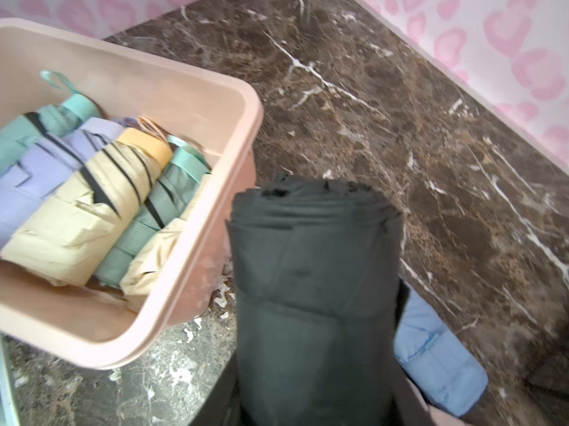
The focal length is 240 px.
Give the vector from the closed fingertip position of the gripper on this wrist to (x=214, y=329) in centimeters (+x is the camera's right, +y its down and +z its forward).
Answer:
(-8.8, 7.2, 18.0)

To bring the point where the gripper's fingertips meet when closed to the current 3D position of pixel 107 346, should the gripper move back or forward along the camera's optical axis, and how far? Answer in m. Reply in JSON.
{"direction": "forward", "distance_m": 0.047}

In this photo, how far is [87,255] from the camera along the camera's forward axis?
214 millimetres

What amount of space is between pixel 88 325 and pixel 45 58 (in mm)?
274

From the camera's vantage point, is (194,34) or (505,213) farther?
(194,34)

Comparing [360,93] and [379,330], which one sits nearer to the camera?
[379,330]

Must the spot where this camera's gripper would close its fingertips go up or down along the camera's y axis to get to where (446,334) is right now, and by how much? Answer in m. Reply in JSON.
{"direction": "down", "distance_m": 0.059}

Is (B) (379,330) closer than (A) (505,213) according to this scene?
Yes

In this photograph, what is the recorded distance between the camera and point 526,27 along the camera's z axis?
12.65 inches

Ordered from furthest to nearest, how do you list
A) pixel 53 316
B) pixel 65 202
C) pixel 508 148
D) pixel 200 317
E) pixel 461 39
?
1. pixel 461 39
2. pixel 508 148
3. pixel 200 317
4. pixel 65 202
5. pixel 53 316

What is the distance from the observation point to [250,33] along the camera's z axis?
45.8cm

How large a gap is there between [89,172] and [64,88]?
13.8 cm

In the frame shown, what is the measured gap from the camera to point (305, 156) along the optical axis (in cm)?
35.4

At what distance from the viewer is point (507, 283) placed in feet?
0.911

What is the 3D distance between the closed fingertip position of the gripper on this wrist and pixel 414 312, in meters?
0.193

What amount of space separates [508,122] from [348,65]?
276 mm

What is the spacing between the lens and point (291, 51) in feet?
1.434

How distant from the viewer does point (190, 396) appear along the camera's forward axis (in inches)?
9.97

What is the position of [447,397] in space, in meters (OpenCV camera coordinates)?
(0.149, 0.156, 0.208)

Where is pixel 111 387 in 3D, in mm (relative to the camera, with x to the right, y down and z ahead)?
(-182, 172, 260)

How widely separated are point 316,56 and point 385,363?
18.72 inches

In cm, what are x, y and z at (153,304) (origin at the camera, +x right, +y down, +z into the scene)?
(-7.6, 5.0, 14.5)

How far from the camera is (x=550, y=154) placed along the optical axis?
1.144 feet

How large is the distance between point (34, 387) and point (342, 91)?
1.734 ft

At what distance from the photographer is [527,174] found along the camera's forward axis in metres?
0.330

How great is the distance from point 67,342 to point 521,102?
602mm

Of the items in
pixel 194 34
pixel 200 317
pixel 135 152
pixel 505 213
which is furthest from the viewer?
pixel 194 34
